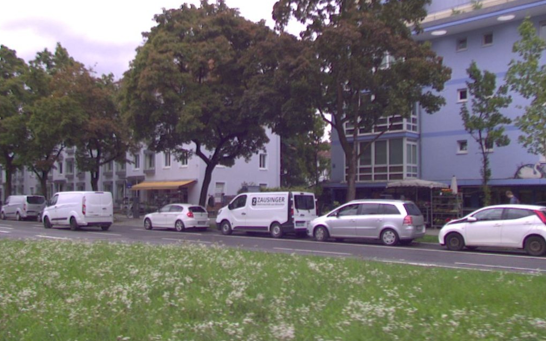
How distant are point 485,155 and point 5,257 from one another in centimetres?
2275

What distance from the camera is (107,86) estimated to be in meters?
38.5

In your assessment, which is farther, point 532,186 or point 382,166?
point 382,166

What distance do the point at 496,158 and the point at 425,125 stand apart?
14.4ft

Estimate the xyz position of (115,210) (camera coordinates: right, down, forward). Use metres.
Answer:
(-7.74, 1.89, 25.61)

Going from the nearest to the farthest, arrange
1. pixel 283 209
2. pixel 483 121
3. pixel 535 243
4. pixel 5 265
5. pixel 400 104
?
pixel 5 265 < pixel 535 243 < pixel 283 209 < pixel 400 104 < pixel 483 121

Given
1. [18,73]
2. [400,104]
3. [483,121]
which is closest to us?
[400,104]

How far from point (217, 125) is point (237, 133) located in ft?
5.01

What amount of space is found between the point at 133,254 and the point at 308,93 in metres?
14.9

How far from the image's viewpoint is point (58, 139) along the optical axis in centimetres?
3615

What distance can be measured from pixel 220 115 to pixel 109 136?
14225 millimetres

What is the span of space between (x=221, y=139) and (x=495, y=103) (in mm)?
14448

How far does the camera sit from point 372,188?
105 feet

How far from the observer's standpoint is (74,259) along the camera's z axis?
9.18 metres

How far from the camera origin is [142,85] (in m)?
25.2

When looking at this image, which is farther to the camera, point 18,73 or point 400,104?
point 18,73

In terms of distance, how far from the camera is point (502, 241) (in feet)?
53.3

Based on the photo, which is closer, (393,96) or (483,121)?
(393,96)

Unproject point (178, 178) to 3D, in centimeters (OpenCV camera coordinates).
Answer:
(-824, 67, 4581)

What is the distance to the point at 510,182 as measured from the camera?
1043 inches

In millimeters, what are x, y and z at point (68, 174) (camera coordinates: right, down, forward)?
(-23268, 384, 59222)

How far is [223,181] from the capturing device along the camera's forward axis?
151 ft

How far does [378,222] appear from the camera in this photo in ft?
62.8
